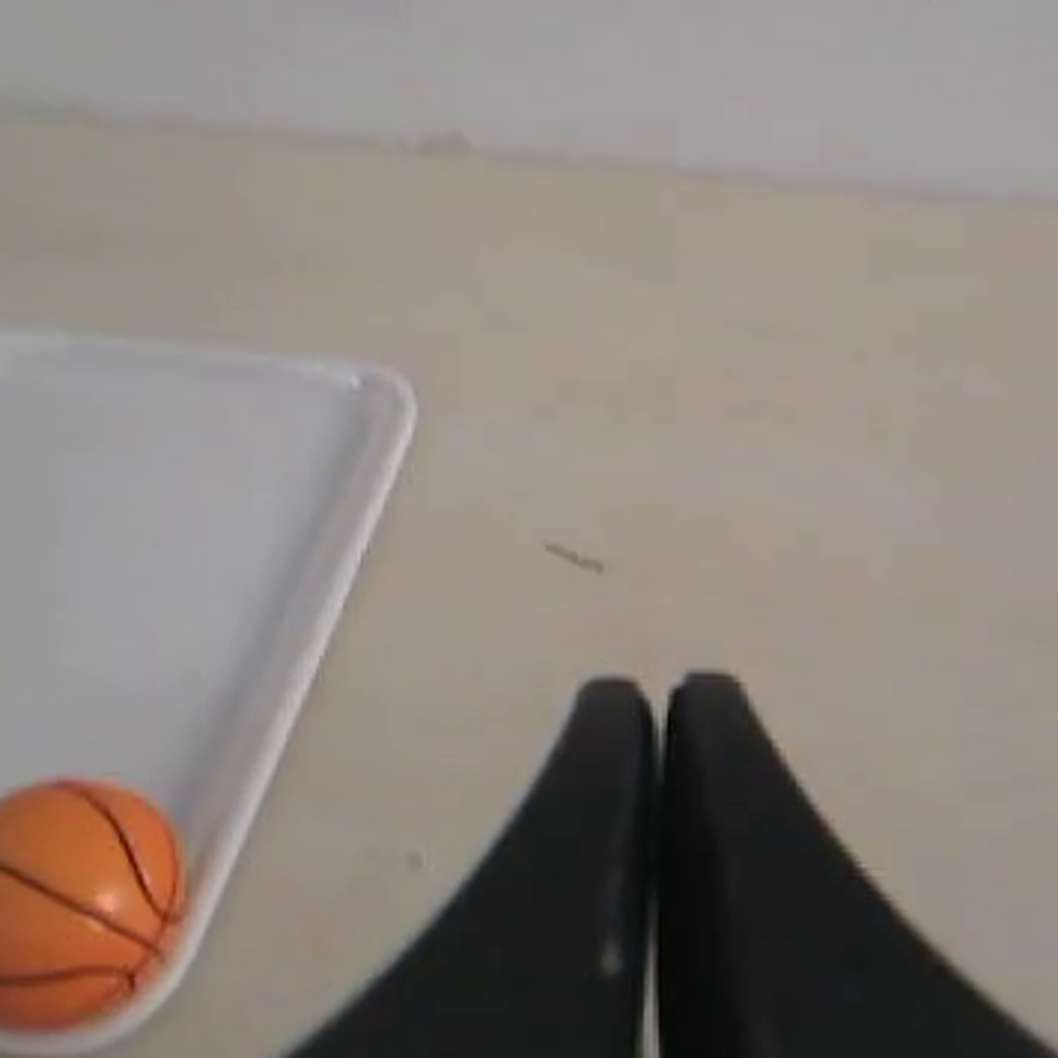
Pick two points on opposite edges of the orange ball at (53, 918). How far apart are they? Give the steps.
Real size ≈ 5.6 cm
Edge pixels: (53, 782), (53, 1026)
Apparent size = 1026 − 782 = 244 px
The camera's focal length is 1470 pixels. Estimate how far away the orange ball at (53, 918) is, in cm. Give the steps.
Distance = focal length × real size / apparent size = 1470 × 5.6 / 244 = 33.7 cm
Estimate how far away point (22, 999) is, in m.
0.35
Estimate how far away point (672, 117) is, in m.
0.65
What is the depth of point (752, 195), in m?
0.66
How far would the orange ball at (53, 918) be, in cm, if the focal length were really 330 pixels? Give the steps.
Distance = focal length × real size / apparent size = 330 × 5.6 / 244 = 7.6 cm
